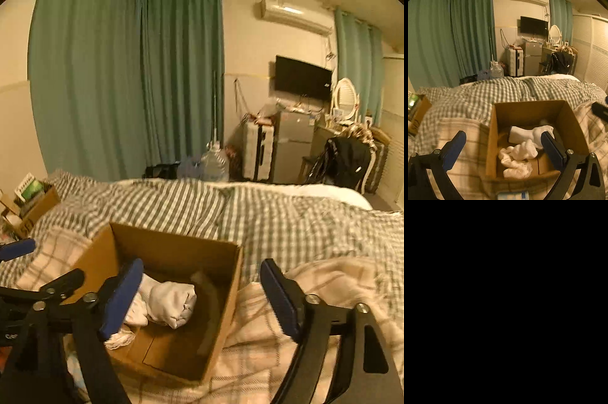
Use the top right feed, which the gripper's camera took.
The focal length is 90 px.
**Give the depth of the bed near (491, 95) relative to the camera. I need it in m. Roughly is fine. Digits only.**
0.4

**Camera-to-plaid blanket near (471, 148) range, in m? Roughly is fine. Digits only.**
0.2

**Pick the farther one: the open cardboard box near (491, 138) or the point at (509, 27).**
point at (509, 27)

